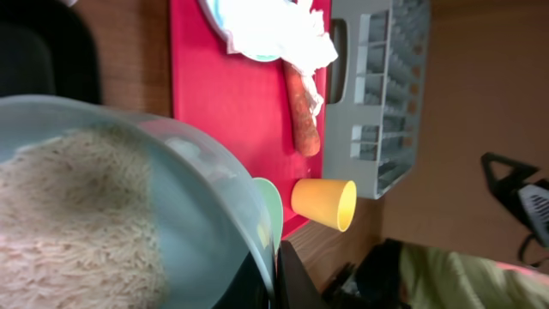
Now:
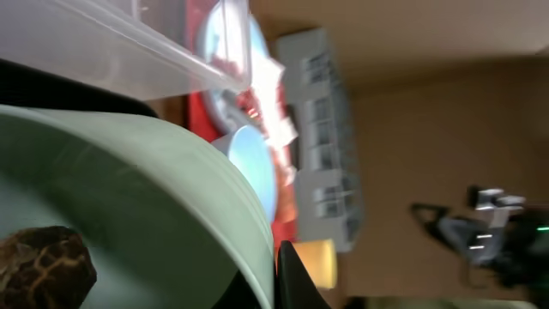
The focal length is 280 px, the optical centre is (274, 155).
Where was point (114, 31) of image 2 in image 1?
out of view
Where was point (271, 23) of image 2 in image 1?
out of view
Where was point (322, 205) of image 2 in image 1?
[356, 145]
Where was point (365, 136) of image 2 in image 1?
[441, 68]
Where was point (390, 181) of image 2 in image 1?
[459, 127]
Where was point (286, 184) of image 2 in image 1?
[312, 115]
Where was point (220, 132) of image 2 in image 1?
[223, 45]
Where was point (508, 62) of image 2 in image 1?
out of view
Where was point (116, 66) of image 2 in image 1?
out of view
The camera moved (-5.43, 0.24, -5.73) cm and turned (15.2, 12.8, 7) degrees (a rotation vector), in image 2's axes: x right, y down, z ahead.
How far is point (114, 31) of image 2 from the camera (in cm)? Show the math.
Same point in image 1: out of view, so can't triangulate
Estimated depth ~ 11.5 cm
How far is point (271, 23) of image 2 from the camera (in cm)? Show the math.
Same point in image 1: out of view, so can't triangulate
Estimated depth ~ 58.5 cm
